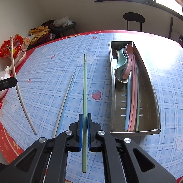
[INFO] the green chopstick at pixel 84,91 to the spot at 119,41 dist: 23.3cm
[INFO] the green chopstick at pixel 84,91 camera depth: 14.6cm
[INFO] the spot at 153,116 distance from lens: 13.8cm
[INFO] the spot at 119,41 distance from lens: 25.5cm
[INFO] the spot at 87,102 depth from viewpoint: 21.2cm
